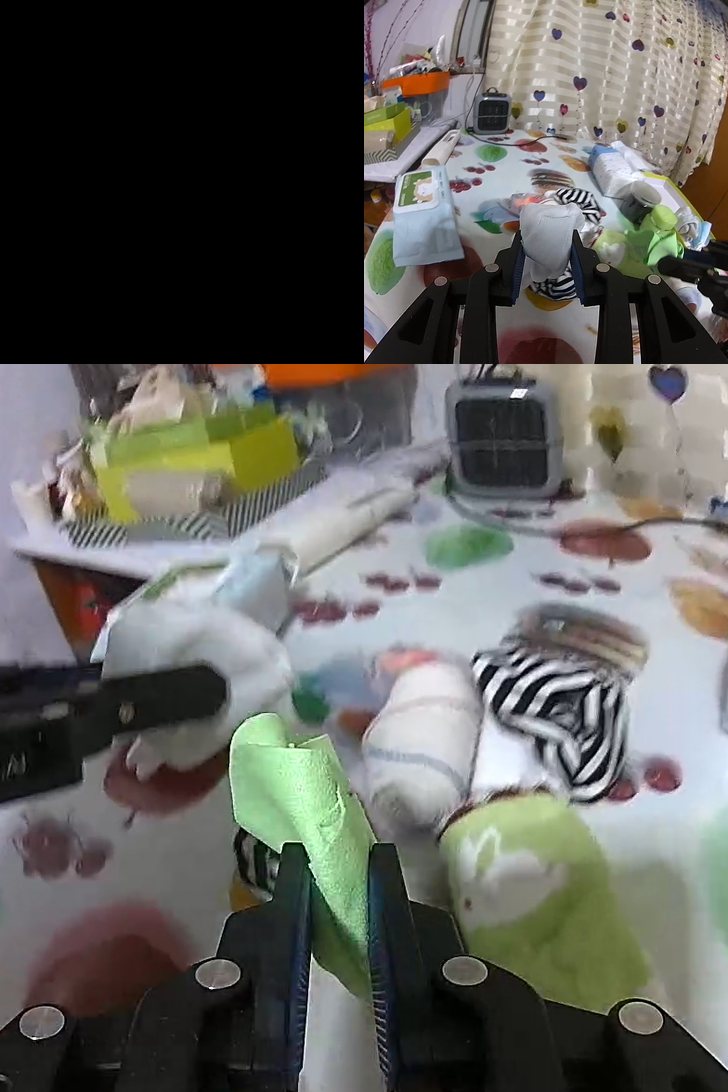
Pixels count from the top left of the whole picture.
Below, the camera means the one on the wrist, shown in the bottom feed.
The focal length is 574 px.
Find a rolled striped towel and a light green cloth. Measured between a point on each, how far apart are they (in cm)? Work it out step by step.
Rolled striped towel: at (417, 745), depth ≈ 22.9 cm
Light green cloth: at (302, 792), depth ≈ 12.7 cm
Gap in the image plane ≈ 4.2 cm
Depth gap = 22.9 − 12.7 = 10.2 cm
Total distance = √(gap in the image plane² + depth gap²) = √(4.2² + 10.2²) = 11.0 cm
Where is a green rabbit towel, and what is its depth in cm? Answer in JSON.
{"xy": [531, 885], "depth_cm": 17.8}
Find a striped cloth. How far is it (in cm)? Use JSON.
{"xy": [557, 706], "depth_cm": 23.5}
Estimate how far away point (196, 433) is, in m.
0.62
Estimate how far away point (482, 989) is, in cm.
7.2
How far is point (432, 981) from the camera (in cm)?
7.7
